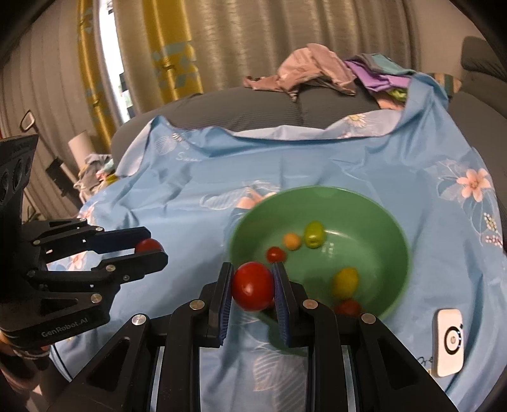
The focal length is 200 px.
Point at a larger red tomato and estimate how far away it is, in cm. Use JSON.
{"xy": [252, 280], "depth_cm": 10.4}
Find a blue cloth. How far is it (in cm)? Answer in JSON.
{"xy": [189, 186], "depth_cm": 46.5}
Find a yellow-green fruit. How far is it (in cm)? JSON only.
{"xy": [345, 280], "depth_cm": 20.0}
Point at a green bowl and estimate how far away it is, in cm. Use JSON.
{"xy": [365, 238], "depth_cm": 24.6}
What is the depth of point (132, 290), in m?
0.271
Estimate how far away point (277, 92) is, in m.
0.537
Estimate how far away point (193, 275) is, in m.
0.282
